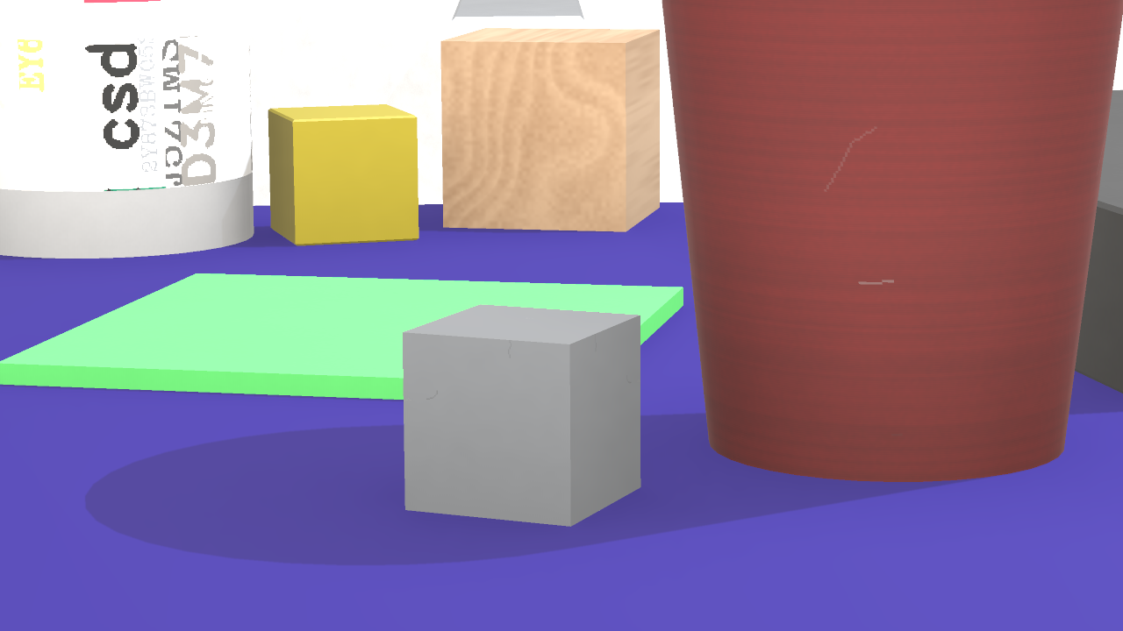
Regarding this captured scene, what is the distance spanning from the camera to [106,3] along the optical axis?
0.63m

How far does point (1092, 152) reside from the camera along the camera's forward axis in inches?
16.49

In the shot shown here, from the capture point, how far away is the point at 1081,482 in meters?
0.41

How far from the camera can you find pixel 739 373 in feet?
1.39

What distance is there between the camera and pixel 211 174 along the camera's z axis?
25.46 inches

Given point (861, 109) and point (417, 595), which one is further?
point (861, 109)

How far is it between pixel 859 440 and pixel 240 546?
0.09 m

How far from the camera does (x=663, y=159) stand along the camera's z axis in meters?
3.30

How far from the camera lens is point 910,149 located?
1.319 feet

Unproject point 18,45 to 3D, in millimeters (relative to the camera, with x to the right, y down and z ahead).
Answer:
(-119, -60, 631)

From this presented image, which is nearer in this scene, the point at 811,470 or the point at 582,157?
the point at 811,470

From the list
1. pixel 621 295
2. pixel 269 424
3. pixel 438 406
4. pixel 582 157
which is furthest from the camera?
pixel 582 157

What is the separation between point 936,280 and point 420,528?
0.269ft

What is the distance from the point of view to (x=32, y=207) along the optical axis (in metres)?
0.64

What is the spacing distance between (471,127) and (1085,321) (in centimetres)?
22.1

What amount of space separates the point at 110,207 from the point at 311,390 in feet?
0.55

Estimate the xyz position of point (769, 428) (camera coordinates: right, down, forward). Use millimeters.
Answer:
(31, 17, 421)
